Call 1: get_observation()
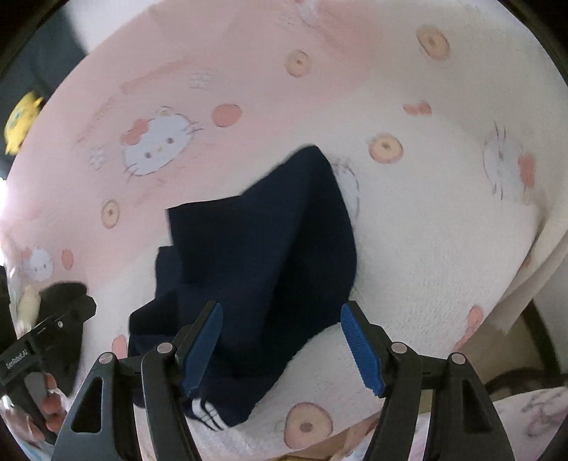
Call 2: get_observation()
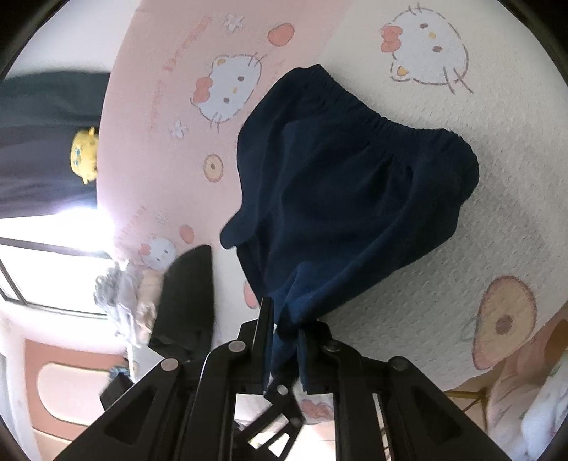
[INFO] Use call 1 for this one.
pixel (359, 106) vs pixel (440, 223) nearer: Pixel (440, 223)
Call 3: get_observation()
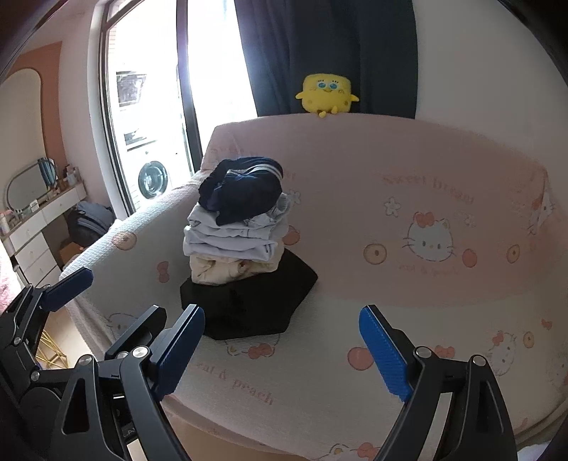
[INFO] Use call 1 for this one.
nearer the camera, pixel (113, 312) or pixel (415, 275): Pixel (415, 275)
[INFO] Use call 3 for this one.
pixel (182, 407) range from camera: 306 millimeters
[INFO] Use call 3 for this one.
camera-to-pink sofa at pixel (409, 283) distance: 527 millimeters
